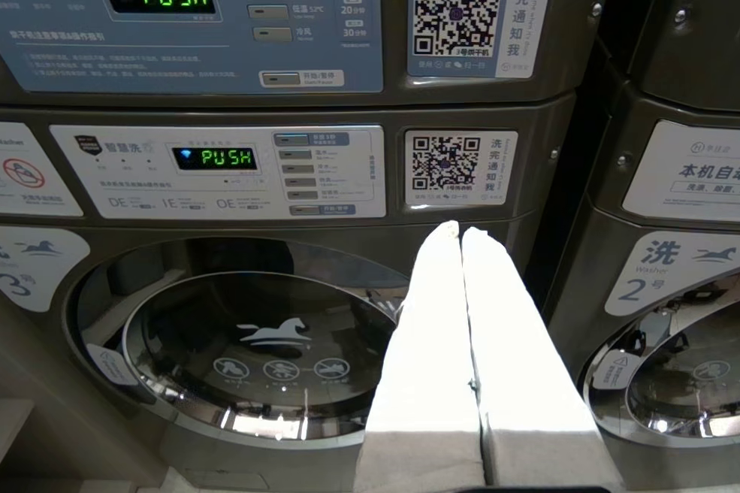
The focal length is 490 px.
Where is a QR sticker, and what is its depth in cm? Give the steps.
Position in the image: (460, 166)
Opposite edges: (405, 170), (511, 170)
Apparent span = 511 - 405 = 106 px
True span ≈ 10.2 cm
Distance from the camera = focal length * true span / apparent span = 490 * 10.2 / 106 = 47.2 cm
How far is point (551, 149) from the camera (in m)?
0.48
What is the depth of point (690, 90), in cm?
40.9
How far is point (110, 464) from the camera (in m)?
1.05
